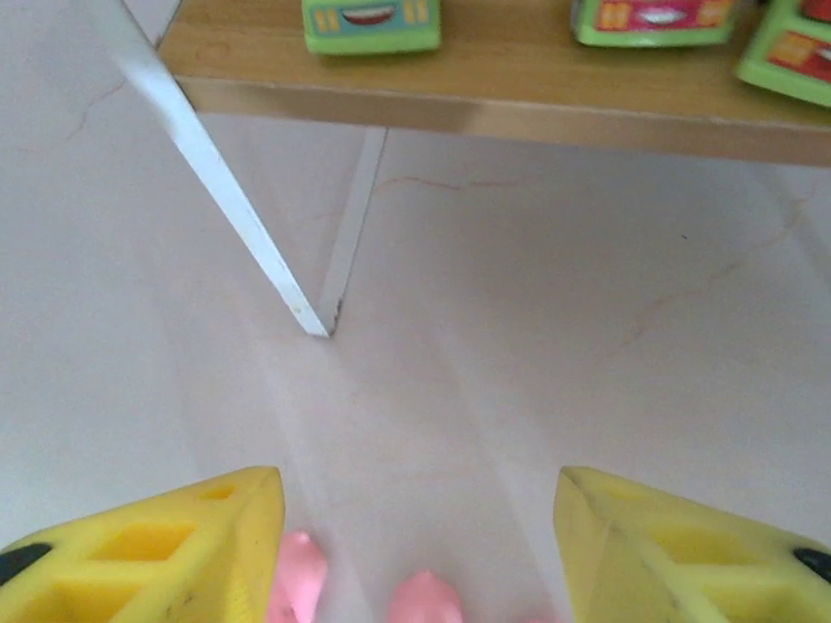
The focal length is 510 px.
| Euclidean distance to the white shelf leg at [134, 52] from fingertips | 11 centimetres. |
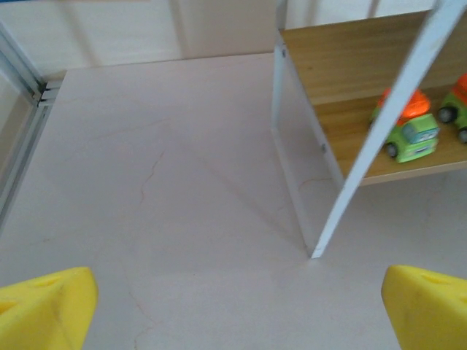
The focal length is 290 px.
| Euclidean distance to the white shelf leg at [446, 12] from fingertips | 12 centimetres. |
